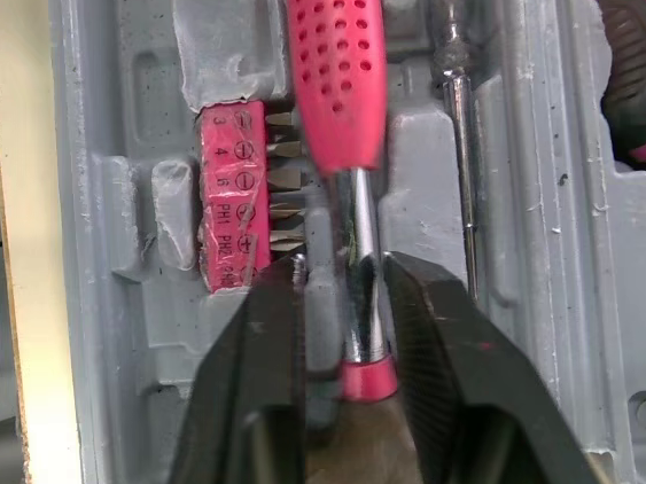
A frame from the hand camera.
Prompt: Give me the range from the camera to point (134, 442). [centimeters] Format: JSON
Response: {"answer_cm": 11.9}

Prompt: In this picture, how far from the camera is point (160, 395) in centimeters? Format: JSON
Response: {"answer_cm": 12.3}

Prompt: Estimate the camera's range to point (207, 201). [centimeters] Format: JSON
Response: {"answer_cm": 11.2}

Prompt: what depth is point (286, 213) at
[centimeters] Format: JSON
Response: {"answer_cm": 11.5}

